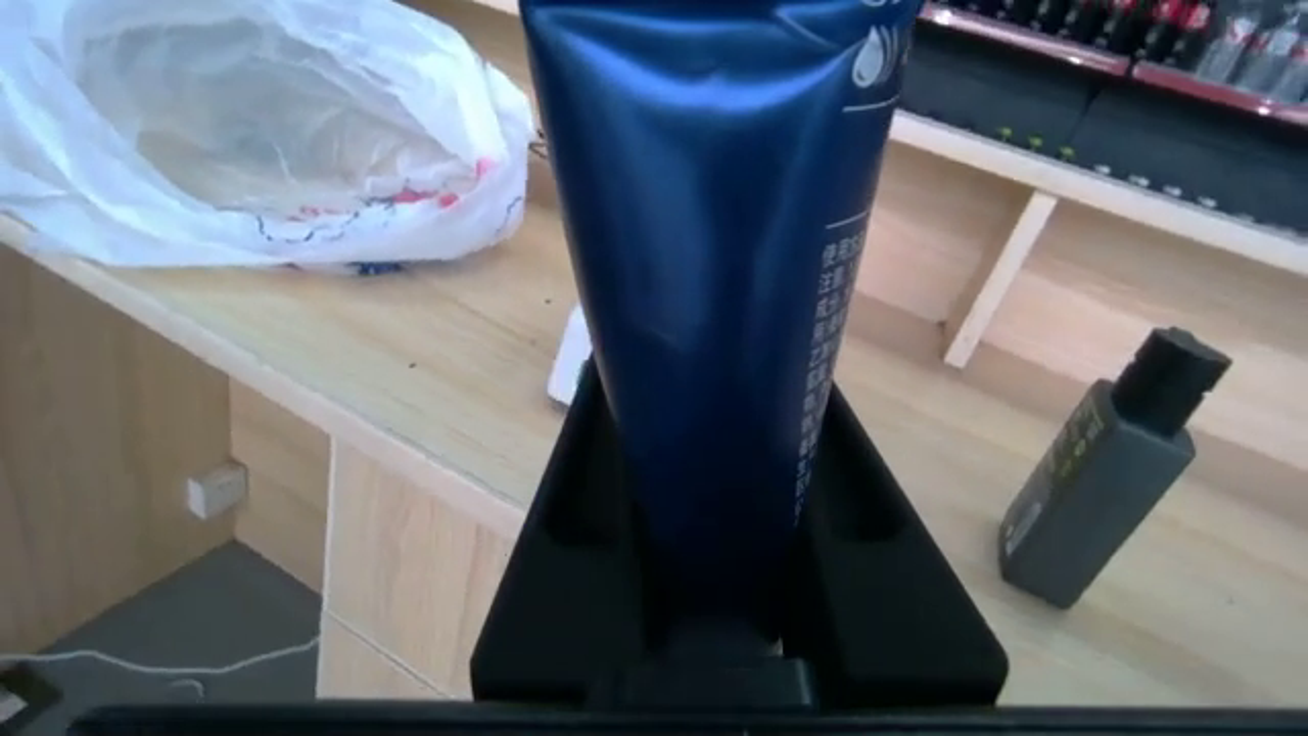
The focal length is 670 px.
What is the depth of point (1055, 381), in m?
0.605
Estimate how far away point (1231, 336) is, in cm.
57.7
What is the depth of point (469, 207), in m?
0.459
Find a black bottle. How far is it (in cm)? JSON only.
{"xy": [1118, 456], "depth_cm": 28.9}
